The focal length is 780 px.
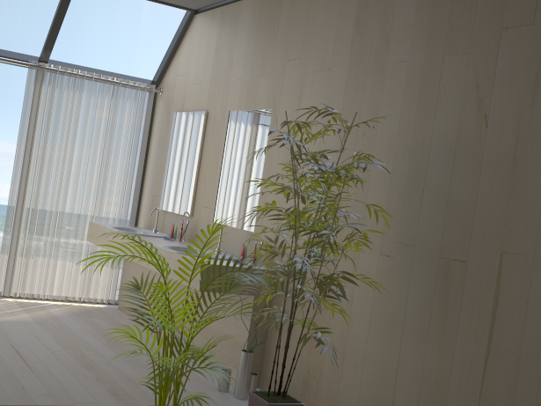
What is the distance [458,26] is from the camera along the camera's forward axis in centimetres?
393

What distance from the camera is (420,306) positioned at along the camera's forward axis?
393cm

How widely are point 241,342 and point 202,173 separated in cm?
164

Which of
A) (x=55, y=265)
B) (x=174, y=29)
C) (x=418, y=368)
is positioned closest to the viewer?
(x=418, y=368)

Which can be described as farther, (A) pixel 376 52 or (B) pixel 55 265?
(B) pixel 55 265

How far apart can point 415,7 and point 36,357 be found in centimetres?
315

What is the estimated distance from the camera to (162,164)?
22.9ft

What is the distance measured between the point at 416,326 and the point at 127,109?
13.3ft

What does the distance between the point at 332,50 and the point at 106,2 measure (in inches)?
512

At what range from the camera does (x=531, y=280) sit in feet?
11.1

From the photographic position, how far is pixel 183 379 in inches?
198

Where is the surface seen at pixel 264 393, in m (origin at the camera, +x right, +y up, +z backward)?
(-0.03, -0.95, -3.95)

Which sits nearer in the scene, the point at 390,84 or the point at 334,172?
the point at 334,172

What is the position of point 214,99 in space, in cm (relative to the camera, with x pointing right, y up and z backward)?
(-45, 84, -623)

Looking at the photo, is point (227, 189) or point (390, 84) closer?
point (390, 84)

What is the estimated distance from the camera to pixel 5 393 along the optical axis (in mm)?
4109

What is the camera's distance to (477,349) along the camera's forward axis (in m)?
3.59

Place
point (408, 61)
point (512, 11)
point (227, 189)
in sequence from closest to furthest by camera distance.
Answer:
point (512, 11)
point (408, 61)
point (227, 189)

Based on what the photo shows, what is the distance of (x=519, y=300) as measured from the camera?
11.2ft

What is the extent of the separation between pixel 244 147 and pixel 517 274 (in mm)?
2678

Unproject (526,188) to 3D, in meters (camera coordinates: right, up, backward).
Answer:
(1.10, 0.07, -3.46)

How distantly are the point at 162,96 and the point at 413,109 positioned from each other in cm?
356

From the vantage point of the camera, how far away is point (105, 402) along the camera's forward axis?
4.26 m
